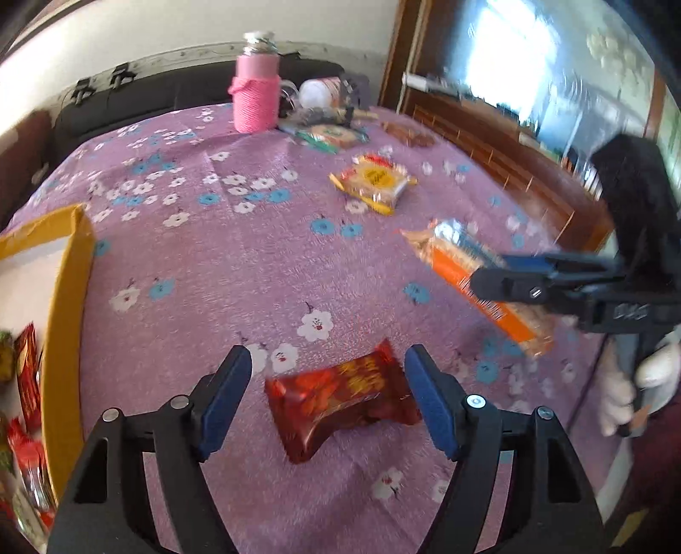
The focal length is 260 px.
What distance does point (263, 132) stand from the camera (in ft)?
1.214

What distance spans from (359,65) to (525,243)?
1.772 meters

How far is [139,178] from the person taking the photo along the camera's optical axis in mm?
253

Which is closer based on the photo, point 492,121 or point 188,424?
point 188,424

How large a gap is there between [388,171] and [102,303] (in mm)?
332

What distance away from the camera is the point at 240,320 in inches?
6.40

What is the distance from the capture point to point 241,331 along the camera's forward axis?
157 millimetres

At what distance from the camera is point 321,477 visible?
0.106 m

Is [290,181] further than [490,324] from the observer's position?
Yes

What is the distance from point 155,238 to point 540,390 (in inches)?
14.12

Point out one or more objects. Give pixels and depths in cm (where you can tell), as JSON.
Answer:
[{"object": "purple flowered tablecloth", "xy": [238, 264], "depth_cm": 19.4}, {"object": "yellow cardboard box", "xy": [68, 324]}, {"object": "dark red foil snack packet", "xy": [341, 403]}]

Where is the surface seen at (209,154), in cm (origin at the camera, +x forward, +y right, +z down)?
(30.1, -16.0, -16.9)

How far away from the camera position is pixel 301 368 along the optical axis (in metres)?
0.148

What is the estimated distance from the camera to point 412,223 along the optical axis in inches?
10.42

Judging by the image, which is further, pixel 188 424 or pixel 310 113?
pixel 310 113

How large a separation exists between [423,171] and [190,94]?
51.57 inches

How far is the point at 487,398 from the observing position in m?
0.143

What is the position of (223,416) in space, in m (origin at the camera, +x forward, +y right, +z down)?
(0.076, -0.036, 0.047)
